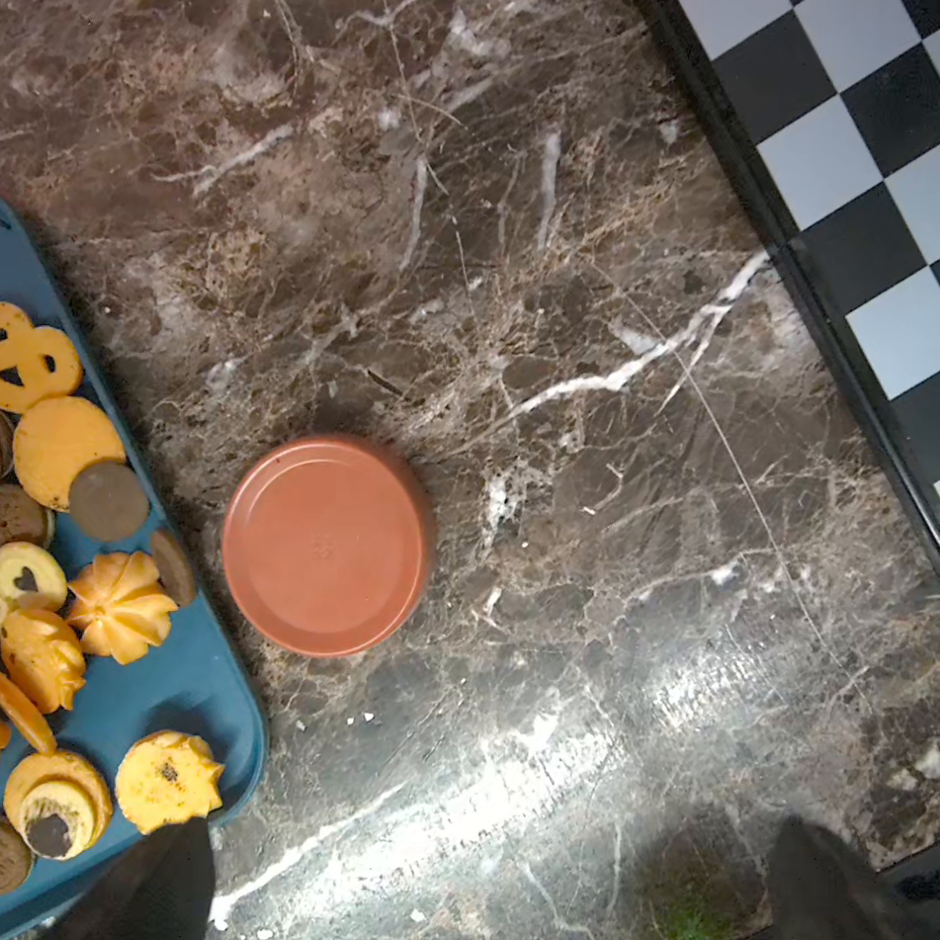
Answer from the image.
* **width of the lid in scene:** 8.1 centimetres.
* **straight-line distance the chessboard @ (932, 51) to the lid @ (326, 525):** 26.6 centimetres.
